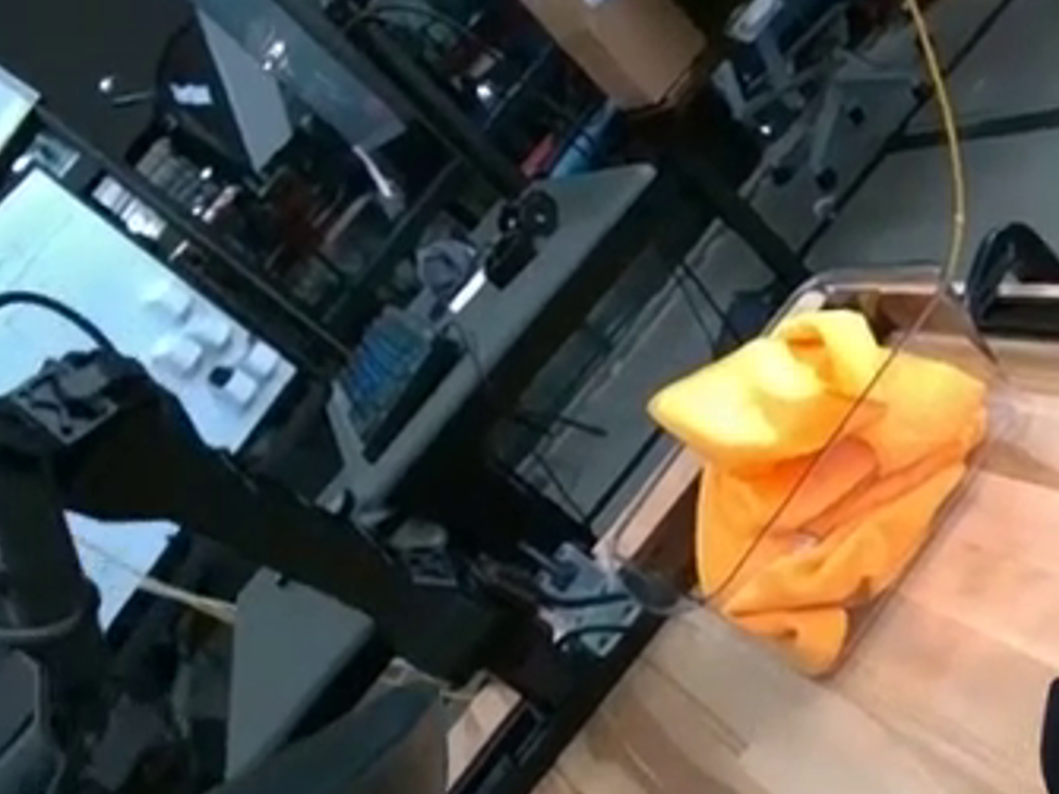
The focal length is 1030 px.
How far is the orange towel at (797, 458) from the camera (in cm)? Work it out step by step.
Physical span: about 17.1 cm
Edges: (709, 593), (875, 342)
Span in pixels = sqrt((875 - 709)^2 + (593 - 342)^2) = 301 px
Depth = focal length * physical span / span in pixels = 1030 * 17.1 / 301 = 58.5 cm
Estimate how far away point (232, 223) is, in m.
3.292
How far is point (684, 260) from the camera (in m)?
3.554
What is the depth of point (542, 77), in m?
3.125
